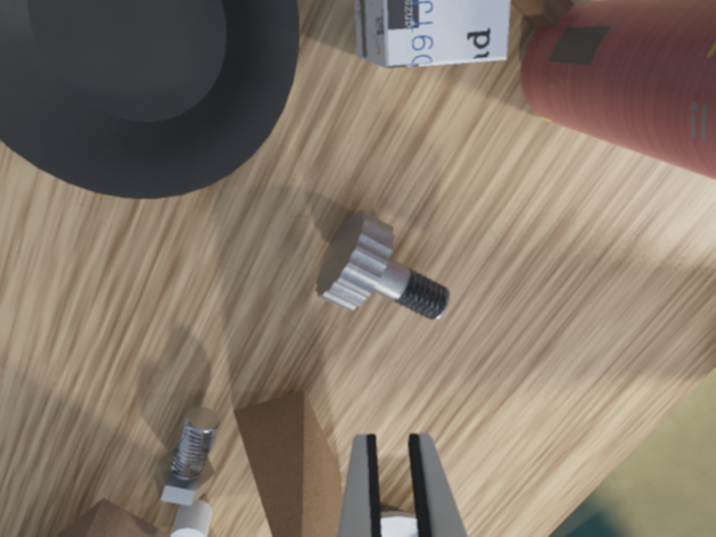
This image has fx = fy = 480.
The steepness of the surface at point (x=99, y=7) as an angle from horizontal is 0 deg.
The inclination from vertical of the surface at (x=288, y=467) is 0 deg.
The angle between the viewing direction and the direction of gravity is 26 deg.
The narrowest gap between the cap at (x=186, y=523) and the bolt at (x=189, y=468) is 3.1 centimeters.
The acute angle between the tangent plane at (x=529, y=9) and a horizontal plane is 90 deg.
